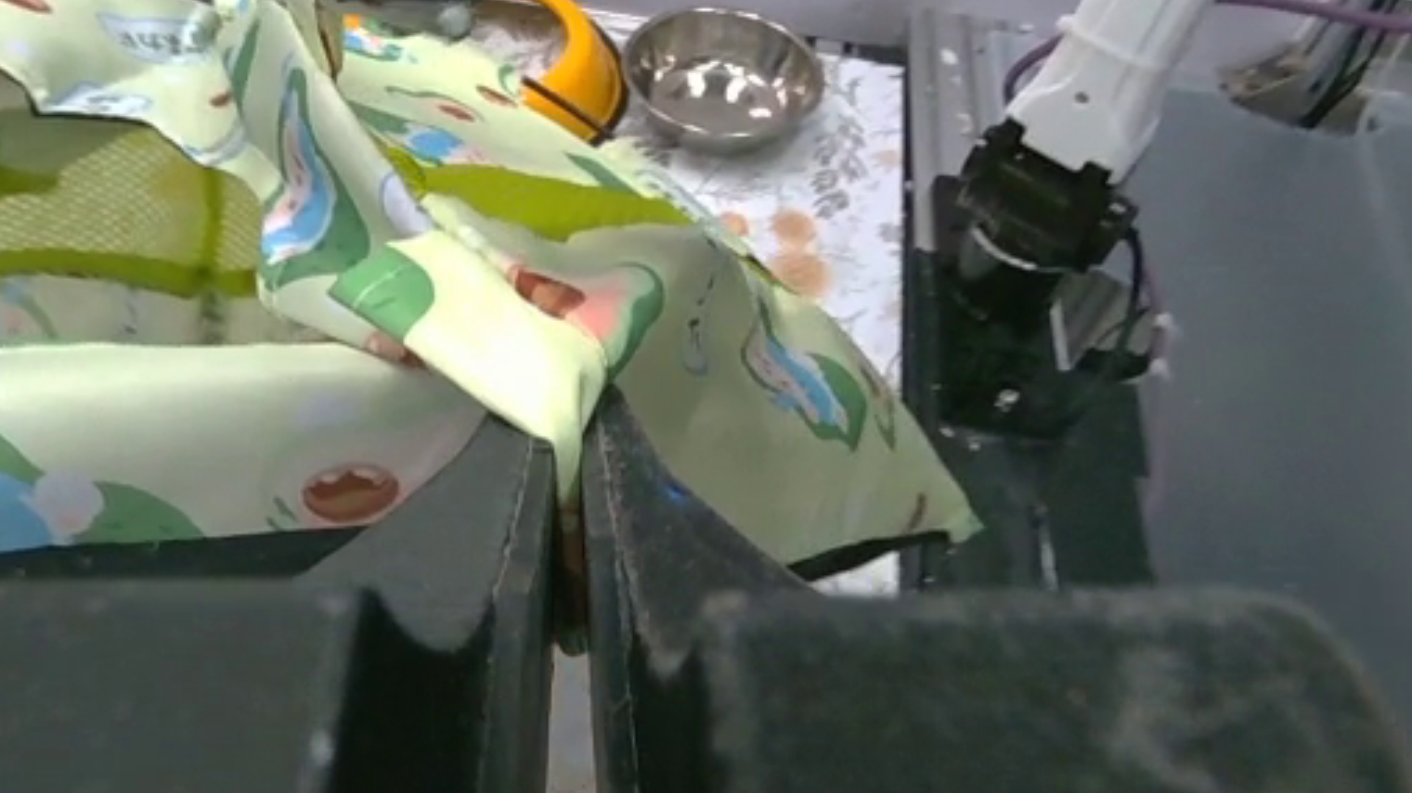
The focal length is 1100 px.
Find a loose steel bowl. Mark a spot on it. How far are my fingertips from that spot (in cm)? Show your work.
Where the fingertips would meet: pixel (572, 401), depth ≈ 14.9 cm
Loose steel bowl: pixel (725, 73), depth ≈ 79.8 cm
Ahead = object depth − fingertip depth = 79.8 − 14.9 = 64.9 cm
Right of the fingertips ≈ 10.6 cm
Down from the fingertips ≈ -16.0 cm
Straight-line distance = √(ahead² + right² + down²) = √(64.9² + 10.6² + (-16.0)²) = 67.7 cm
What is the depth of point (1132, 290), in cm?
66.7
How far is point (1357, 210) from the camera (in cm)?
75.8
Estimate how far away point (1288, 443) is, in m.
0.622
